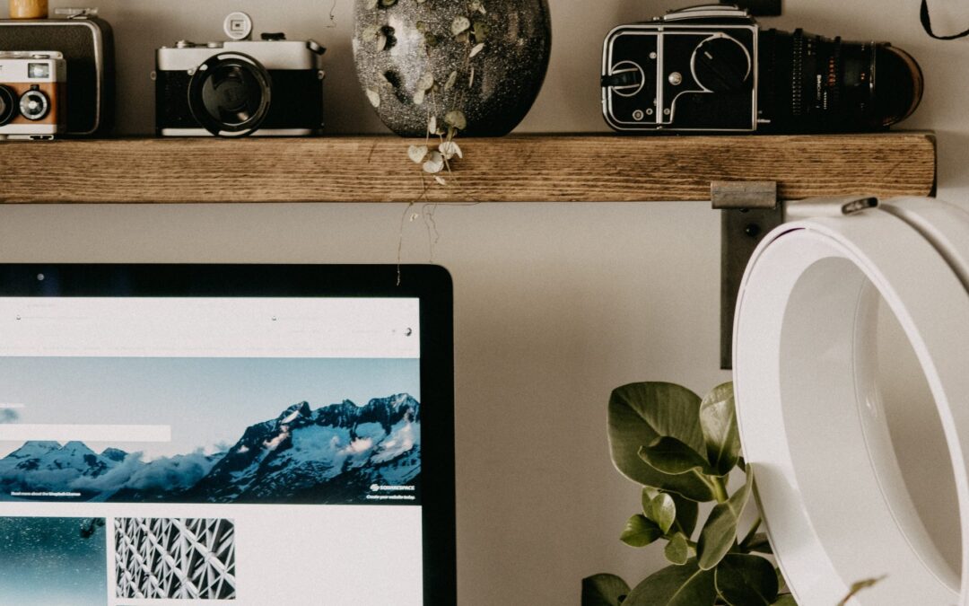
**Question:** What's the depth of the camera lens at column 833, row 83 in this frame? (Unit: cm)
**Answer:** about 90 cm

**Question:** Estimate depth: the vintage film camera at column 240, row 84. (Unit: cm)
**Answer:** about 91 cm

**Question:** Tell me by how much the large green leaf at column 653, row 424 is farther from the camera than the spot at pixel column 956, row 235. (Unit: cm)
**Answer:** about 22 cm

**Question:** Less than 200 cm between the lens and the spot at pixel column 148, row 237? Answer yes or no.
**Answer:** yes

**Question:** Camera-to-spot at pixel column 96, row 372 range? (Unit: cm)
**Answer:** about 88 cm

